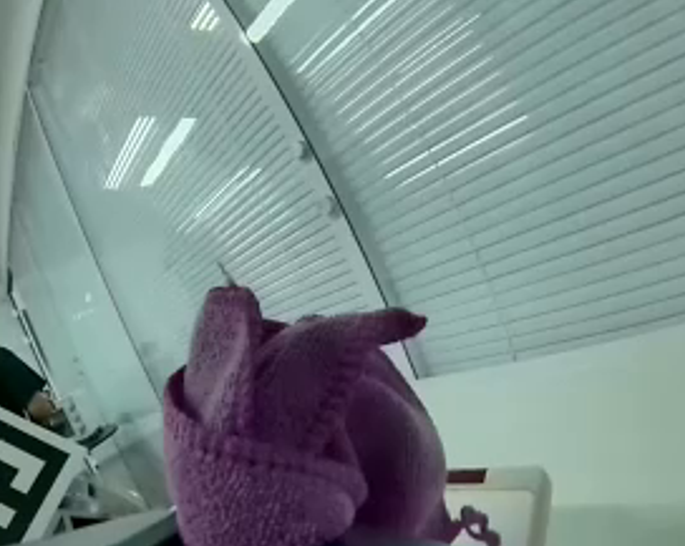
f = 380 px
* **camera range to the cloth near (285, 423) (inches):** 2.7
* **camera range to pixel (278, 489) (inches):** 2.5
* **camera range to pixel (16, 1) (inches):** 41.8
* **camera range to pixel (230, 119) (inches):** 28.6
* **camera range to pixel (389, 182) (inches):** 23.9
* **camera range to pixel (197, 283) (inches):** 37.2
